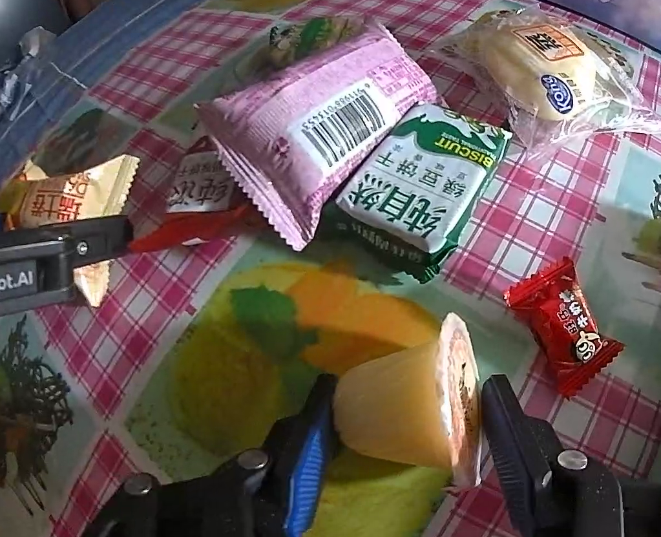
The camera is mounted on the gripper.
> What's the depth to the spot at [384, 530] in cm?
Around 10.5 centimetres
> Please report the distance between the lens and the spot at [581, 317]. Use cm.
Around 10.8 centimetres
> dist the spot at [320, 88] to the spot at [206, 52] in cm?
Around 18.2 centimetres
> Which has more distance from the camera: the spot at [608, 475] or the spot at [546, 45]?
The spot at [546, 45]
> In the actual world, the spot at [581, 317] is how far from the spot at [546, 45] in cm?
Around 12.5 centimetres
